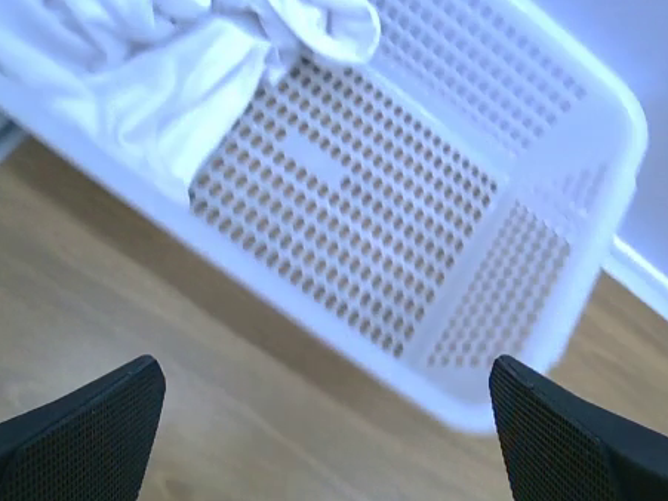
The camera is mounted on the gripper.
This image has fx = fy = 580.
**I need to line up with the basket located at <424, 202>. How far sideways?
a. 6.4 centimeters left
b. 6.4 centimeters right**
b

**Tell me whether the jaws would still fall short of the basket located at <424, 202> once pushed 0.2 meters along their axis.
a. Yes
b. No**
a

